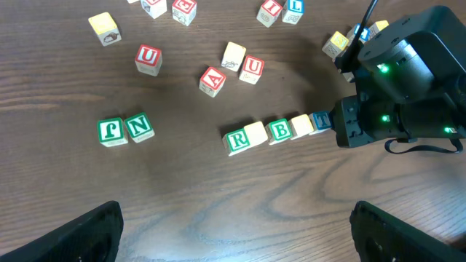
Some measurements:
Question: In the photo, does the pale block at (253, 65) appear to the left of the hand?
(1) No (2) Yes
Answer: 1

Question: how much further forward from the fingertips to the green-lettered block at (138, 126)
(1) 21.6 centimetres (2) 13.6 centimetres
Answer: 1

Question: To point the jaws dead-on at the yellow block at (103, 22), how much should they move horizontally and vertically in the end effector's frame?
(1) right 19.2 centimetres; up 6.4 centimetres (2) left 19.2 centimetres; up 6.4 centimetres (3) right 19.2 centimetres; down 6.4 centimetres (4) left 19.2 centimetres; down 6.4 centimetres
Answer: 2

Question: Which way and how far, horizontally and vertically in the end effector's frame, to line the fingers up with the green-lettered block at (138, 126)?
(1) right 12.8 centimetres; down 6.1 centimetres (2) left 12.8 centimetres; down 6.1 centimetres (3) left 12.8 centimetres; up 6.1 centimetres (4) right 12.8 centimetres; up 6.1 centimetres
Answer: 2

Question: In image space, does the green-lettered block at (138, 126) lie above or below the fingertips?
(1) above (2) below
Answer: 1

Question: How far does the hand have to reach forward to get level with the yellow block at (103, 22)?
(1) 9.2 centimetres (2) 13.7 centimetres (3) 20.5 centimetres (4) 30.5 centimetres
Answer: 4

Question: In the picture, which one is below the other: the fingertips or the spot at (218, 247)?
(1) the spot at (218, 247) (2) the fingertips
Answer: 1

